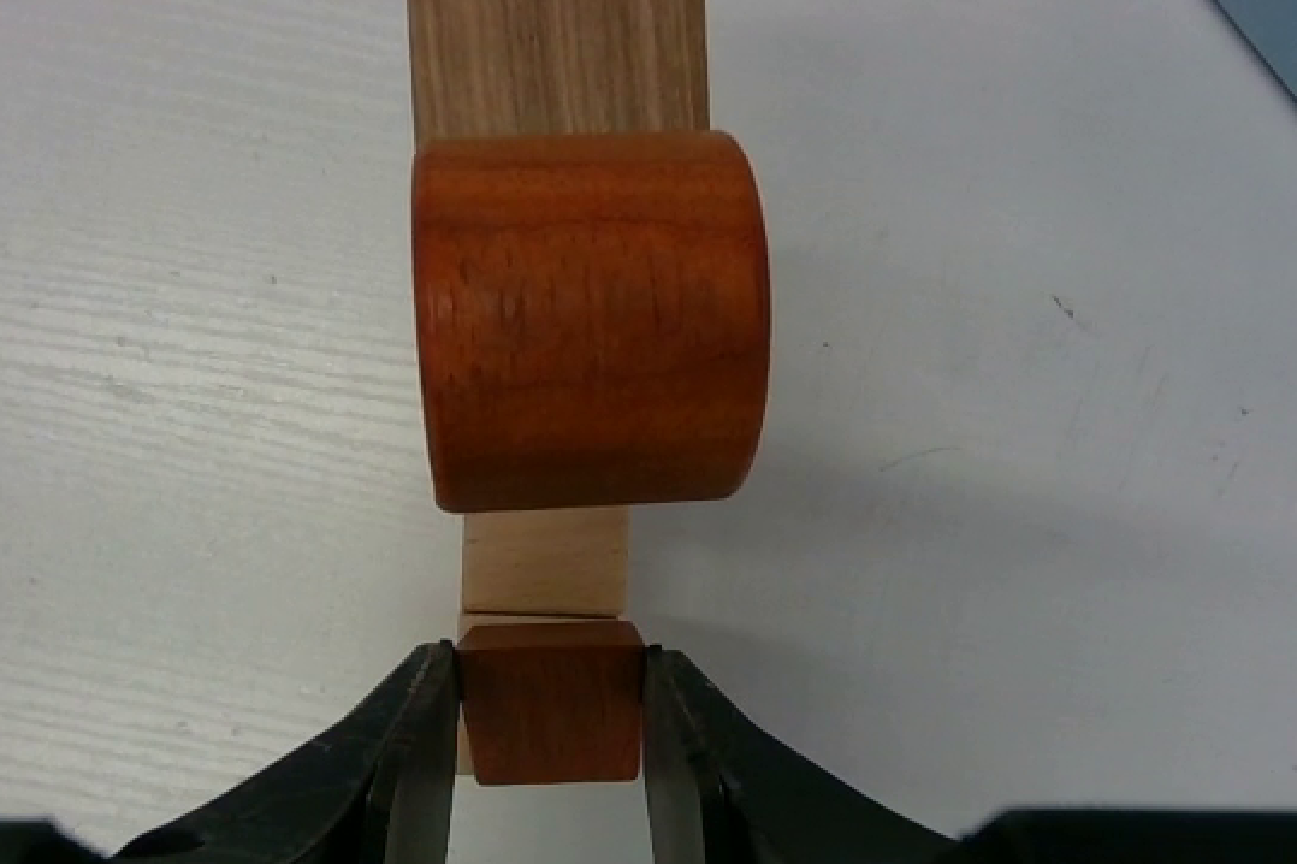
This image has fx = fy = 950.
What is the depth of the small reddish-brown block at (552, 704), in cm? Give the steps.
Physical size ~ 2.7 cm
Edge pixels: (550, 625), (555, 781)
Size in the image = sqrt((555 - 550)**2 + (781 - 625)**2) = 156 px
Depth = focal length * physical size / size in the image = 950 * 2.7 / 156 = 16.4 cm
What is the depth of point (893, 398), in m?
0.202
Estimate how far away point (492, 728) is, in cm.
15.7
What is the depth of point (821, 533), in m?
0.203
